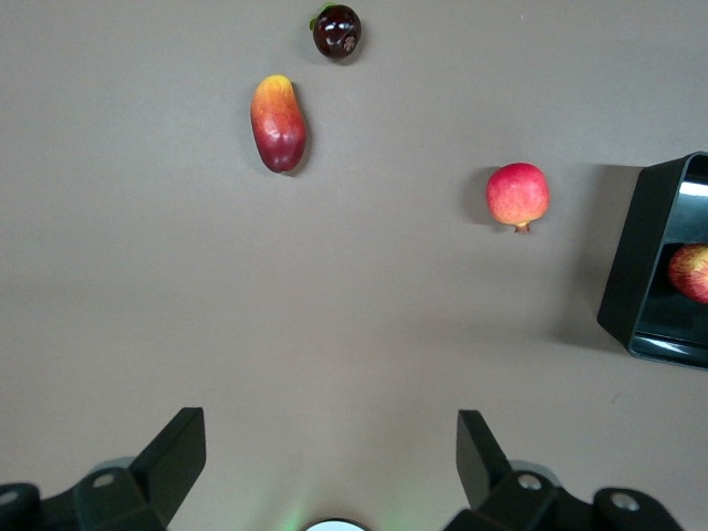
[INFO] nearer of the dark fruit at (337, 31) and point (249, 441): the dark fruit at (337, 31)
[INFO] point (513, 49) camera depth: 54.4 cm
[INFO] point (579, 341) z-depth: 60.8 cm
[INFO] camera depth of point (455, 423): 64.4 cm
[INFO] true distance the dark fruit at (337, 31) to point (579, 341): 52.5 cm
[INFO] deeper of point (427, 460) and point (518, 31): point (427, 460)
